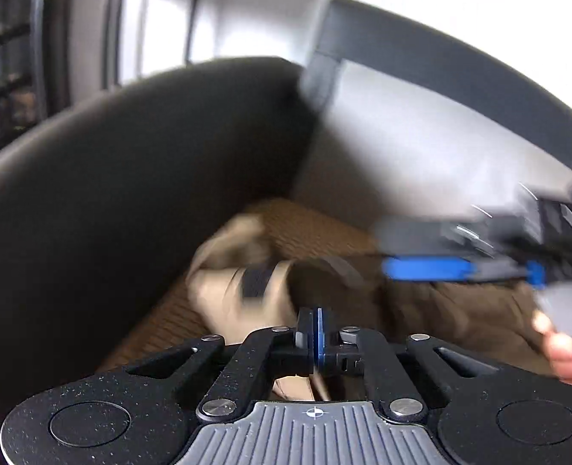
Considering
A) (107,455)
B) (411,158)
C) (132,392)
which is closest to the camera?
(107,455)

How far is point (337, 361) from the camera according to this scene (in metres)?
0.096

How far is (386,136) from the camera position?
1.982 feet

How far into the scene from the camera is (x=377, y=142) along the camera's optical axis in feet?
2.015

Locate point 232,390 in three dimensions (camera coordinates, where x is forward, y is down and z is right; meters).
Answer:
(0.066, 0.036, -0.013)

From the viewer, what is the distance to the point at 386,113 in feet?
1.915

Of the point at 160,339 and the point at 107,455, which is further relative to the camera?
the point at 160,339

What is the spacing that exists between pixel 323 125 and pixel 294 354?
594 mm

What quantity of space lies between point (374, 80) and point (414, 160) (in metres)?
0.185

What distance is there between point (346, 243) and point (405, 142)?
0.806 ft

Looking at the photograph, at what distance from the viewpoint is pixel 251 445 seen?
49 millimetres

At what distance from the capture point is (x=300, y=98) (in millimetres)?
613

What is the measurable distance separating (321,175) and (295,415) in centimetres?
64.4

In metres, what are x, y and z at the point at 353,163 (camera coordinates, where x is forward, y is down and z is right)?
(0.648, -0.147, 0.141)

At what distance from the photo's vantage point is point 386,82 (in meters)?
0.557

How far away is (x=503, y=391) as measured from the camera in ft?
0.176

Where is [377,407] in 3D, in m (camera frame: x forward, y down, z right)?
(0.059, 0.038, 0.019)

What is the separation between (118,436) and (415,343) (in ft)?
0.274

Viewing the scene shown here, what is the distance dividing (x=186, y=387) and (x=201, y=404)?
0.010 m

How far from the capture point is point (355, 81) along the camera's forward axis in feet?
1.875

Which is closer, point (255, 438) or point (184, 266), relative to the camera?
point (255, 438)

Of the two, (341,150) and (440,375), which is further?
(341,150)

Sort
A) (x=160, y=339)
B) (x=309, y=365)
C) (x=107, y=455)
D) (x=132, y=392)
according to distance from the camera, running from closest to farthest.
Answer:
(x=107, y=455)
(x=132, y=392)
(x=309, y=365)
(x=160, y=339)
